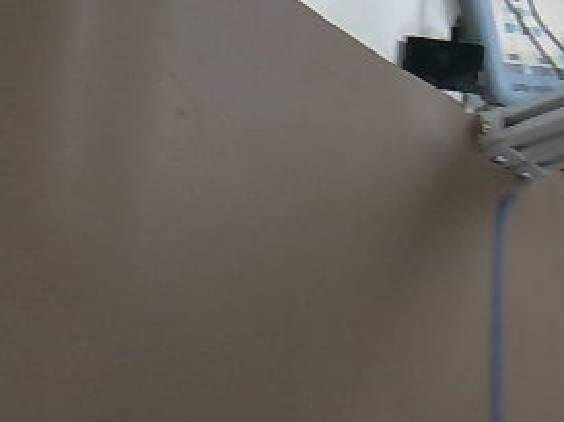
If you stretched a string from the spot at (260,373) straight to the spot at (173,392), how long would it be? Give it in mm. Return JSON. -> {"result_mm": 59}
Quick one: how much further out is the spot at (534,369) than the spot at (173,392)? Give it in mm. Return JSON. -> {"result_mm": 206}
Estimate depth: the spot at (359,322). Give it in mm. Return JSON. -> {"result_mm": 602}
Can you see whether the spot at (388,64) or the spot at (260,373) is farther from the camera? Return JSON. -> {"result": "spot at (388,64)"}
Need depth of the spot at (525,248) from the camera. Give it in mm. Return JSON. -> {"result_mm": 738}
